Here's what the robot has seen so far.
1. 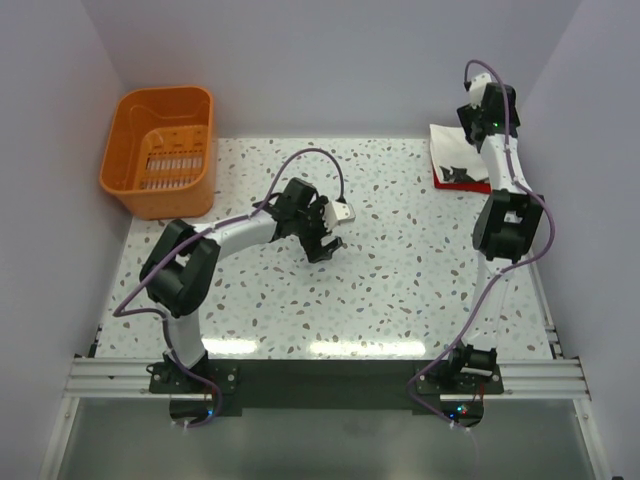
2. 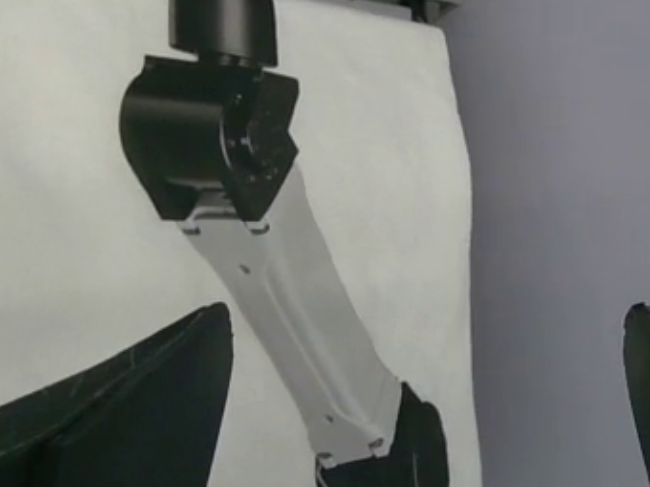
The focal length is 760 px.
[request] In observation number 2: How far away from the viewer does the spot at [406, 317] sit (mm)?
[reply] 286
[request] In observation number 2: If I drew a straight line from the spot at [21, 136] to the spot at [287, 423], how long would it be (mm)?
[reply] 117
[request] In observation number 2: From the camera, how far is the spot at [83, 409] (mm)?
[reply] 97
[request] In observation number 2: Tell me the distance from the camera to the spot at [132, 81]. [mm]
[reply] 242
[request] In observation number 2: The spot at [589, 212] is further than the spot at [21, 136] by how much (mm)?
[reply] 60
